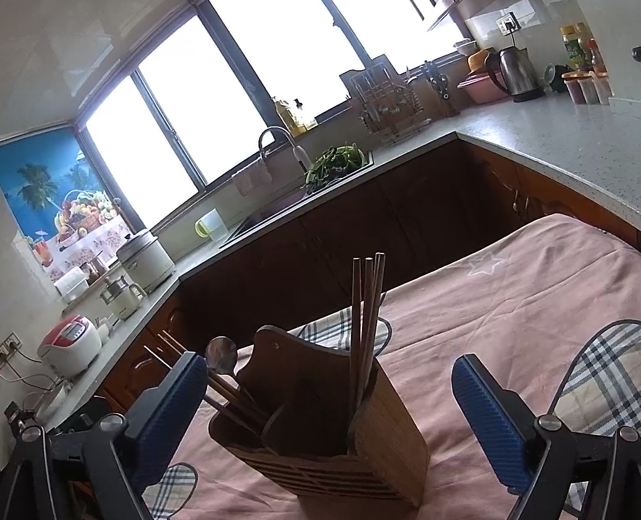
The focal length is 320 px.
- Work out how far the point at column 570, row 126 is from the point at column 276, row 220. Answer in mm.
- 1101 millimeters
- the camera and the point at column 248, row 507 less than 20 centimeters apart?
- No
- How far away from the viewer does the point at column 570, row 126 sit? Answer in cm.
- 54.9 centimeters
